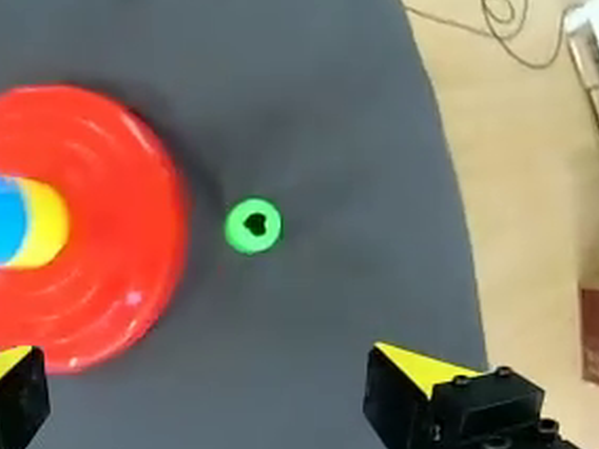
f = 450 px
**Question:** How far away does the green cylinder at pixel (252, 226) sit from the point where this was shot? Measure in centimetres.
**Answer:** It's roughly 21.3 centimetres from the lens.

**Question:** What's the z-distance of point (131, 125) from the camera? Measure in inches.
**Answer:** It's about 8.9 inches away.

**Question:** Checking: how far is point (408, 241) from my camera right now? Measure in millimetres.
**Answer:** 268 millimetres or so.

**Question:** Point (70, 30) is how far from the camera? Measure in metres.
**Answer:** I'd say 0.245 metres.

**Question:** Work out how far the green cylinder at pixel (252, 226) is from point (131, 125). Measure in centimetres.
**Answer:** Around 8.8 centimetres, point to point.

